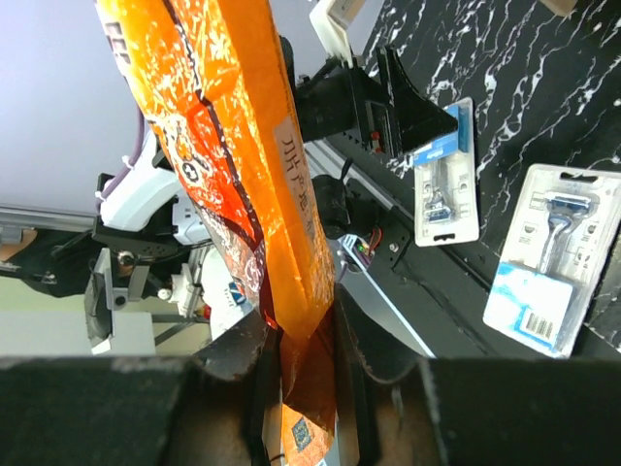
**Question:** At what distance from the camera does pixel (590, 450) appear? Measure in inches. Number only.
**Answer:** 1.1

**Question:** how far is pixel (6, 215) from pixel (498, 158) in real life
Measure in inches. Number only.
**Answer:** 32.5

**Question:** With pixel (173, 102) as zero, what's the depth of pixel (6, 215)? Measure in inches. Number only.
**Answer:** 24.4

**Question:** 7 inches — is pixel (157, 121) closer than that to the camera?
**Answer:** Yes.

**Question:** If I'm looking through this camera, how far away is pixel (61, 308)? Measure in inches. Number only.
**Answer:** 96.1

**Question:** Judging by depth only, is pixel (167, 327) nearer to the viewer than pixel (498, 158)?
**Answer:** No.

